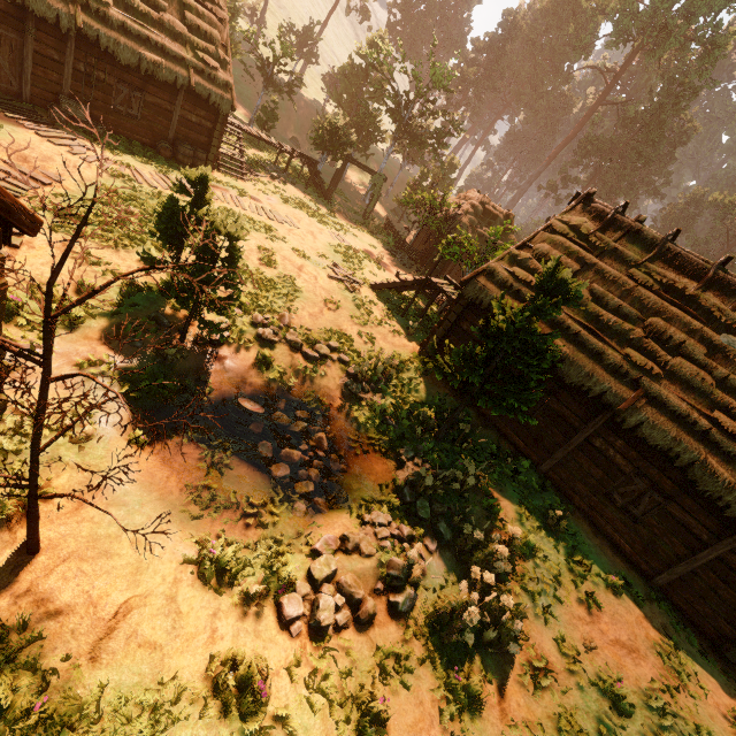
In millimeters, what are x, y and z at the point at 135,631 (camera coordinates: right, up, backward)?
(-3196, -3622, -5051)

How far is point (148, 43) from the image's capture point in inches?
600

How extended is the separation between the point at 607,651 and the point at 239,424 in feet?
32.4

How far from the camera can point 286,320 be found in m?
12.4

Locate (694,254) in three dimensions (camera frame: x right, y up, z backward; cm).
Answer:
(1088, 378, -1228)

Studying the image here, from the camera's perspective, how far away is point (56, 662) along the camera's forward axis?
15.0ft

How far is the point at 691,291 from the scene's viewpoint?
11.5m

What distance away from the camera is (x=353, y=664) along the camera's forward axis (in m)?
6.19

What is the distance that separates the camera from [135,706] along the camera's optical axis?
452 cm

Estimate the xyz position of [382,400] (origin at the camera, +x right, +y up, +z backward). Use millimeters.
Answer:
(474, -1080, -12125)

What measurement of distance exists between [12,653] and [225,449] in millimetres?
4750

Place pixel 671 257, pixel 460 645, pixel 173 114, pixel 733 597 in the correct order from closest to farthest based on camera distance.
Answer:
pixel 460 645, pixel 733 597, pixel 671 257, pixel 173 114

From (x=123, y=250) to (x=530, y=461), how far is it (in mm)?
14264

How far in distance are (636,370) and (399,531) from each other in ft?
26.7

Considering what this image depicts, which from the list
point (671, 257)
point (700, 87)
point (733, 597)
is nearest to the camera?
point (733, 597)

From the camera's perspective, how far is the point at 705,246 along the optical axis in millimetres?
58250

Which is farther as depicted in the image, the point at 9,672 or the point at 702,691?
the point at 702,691

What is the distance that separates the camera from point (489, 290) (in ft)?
41.3

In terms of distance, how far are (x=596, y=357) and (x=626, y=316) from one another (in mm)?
1896

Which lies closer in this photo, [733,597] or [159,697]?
[159,697]

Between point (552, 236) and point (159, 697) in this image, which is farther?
point (552, 236)

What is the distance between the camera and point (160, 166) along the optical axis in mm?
16266

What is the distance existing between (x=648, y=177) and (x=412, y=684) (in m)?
74.7
